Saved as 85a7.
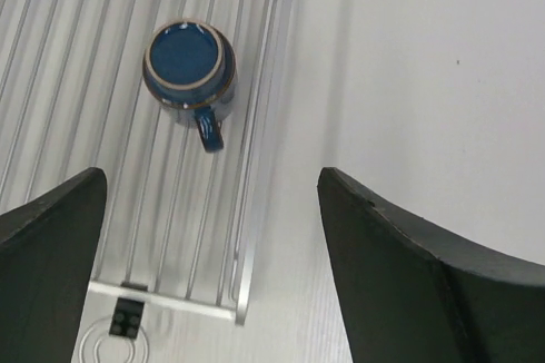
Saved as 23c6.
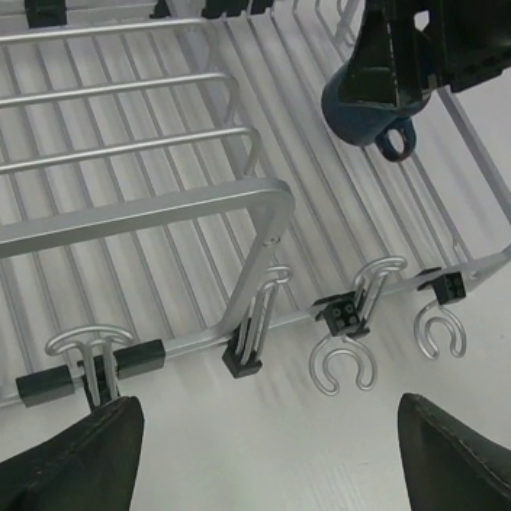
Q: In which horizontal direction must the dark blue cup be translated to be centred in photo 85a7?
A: Right.
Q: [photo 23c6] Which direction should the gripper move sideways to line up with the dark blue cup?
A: Right.
